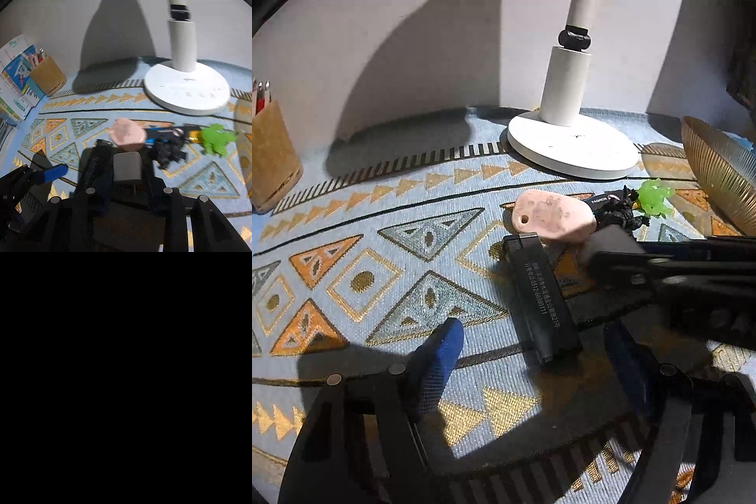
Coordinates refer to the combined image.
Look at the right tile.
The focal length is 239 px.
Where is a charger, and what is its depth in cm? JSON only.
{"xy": [612, 241], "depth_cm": 13.7}
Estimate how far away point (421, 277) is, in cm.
13.7
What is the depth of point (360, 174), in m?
0.19
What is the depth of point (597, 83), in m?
0.28
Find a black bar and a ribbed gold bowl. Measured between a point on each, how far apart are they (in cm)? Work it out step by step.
Black bar: pixel (538, 295), depth ≈ 12.7 cm
Ribbed gold bowl: pixel (728, 183), depth ≈ 17.1 cm
Difference across the image ≈ 22.0 cm
Depth difference = 17.1 − 12.7 = 4.4 cm
Total distance = √(difference across the image² + depth difference²) = √(22.0² + 4.4²) = 22.4 cm
